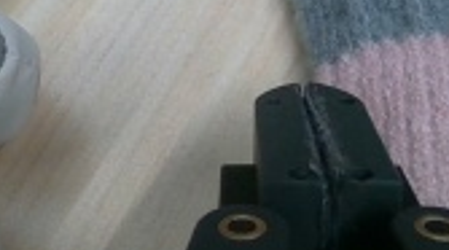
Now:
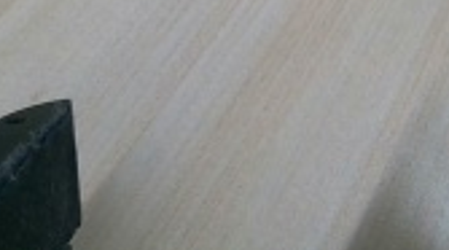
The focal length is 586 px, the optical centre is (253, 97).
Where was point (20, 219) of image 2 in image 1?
on the gripper
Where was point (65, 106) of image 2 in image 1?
on the gripper
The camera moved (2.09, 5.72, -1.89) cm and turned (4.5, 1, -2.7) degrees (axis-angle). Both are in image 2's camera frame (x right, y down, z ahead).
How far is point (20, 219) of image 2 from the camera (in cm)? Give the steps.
Match in image 1: it moves with the camera, so can't triangulate
Depth ≈ 7.1 cm
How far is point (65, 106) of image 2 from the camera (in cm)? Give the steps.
Match in image 1: it moves with the camera, so can't triangulate
Depth ≈ 8.6 cm
